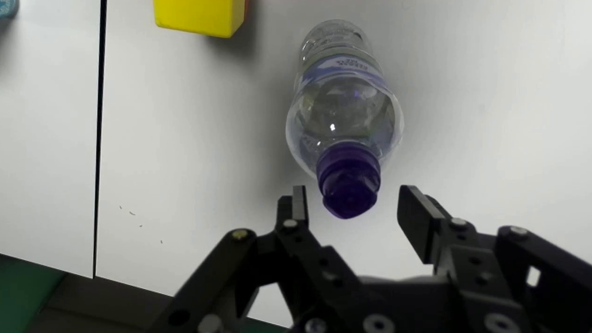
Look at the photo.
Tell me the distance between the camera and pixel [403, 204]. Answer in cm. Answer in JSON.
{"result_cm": 16.8}

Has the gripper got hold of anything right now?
No, its jaws are open and empty

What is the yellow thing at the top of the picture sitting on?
The yellow thing is sitting on a flat white surface.

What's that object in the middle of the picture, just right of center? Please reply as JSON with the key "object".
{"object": "clear plastic bottle with a purple cap"}

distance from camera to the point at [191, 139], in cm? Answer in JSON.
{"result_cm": 44.4}

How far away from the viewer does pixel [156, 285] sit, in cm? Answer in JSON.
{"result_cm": 63.6}

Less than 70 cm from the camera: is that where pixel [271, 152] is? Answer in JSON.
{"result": true}

